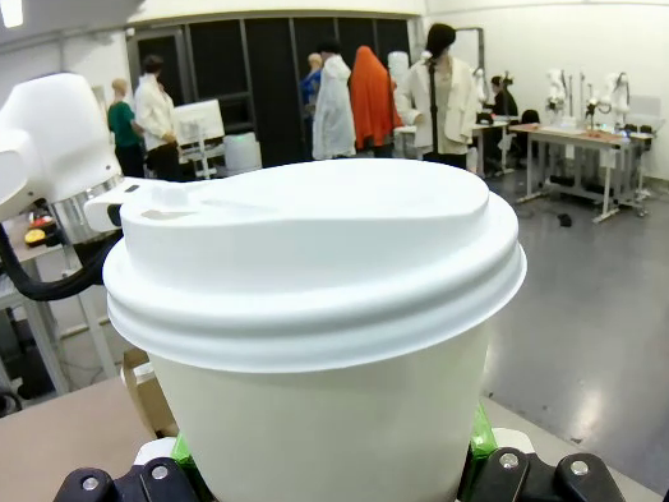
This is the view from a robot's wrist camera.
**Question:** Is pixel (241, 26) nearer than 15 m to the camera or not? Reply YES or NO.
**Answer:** YES

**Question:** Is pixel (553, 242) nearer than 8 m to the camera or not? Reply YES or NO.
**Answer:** YES

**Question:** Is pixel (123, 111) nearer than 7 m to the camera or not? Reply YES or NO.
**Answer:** YES

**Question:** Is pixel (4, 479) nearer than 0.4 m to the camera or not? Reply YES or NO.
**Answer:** NO

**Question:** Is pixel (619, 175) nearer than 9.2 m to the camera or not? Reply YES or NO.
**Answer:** YES

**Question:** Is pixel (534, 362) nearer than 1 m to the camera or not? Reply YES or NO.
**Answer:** NO

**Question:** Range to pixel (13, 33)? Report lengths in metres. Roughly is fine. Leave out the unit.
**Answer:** 4.0

